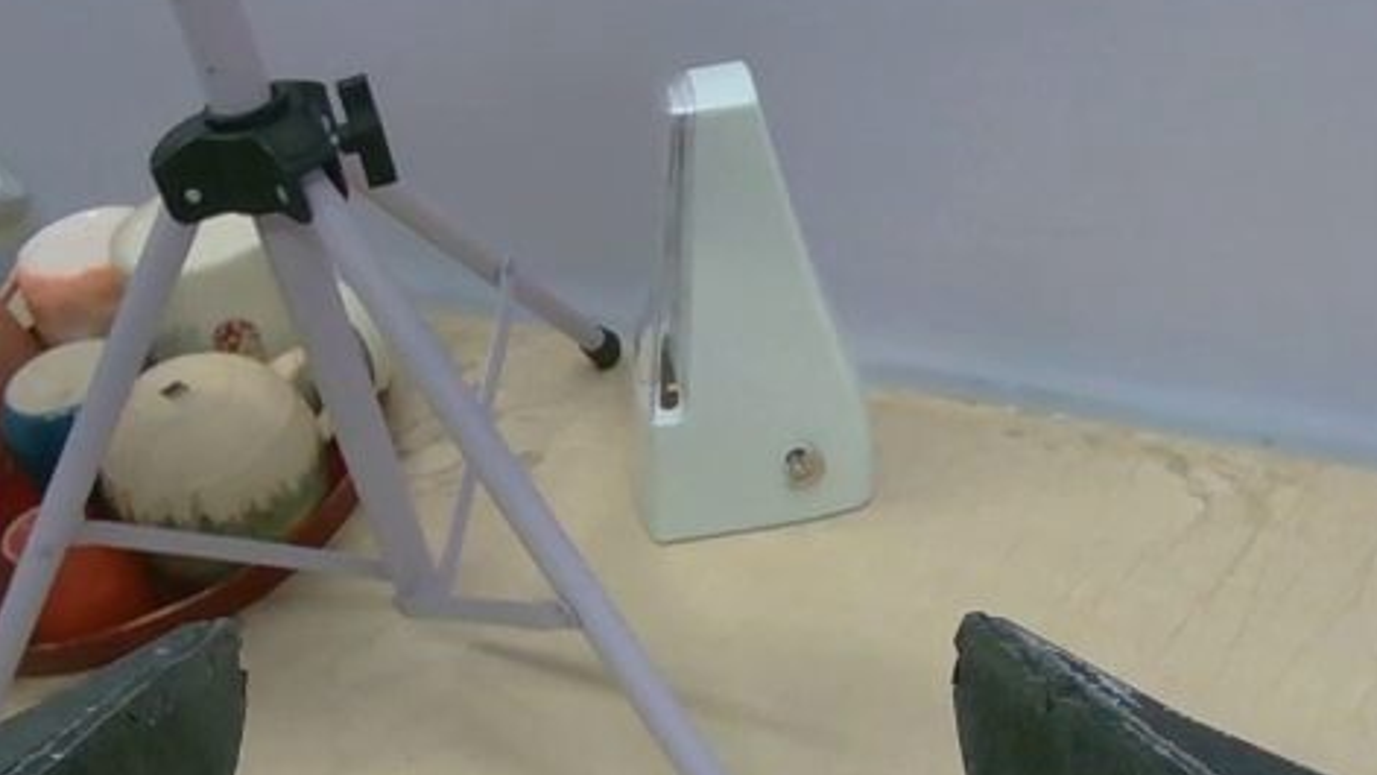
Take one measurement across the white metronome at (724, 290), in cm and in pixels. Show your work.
True span ≈ 20.4 cm
Endpoints: (691, 71), (761, 528)
Apparent span = sqrt((761 - 691)^2 + (528 - 71)^2) = 462 px
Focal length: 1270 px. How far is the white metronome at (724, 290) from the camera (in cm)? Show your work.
Distance = focal length * true span / apparent span = 1270 * 20.4 / 462 = 56.1 cm
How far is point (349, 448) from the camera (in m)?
0.470
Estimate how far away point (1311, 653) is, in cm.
49.1
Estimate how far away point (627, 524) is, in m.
0.602
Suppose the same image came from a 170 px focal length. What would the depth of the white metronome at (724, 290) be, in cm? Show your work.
Distance = focal length * true span / apparent span = 170 * 20.4 / 462 = 7.5 cm
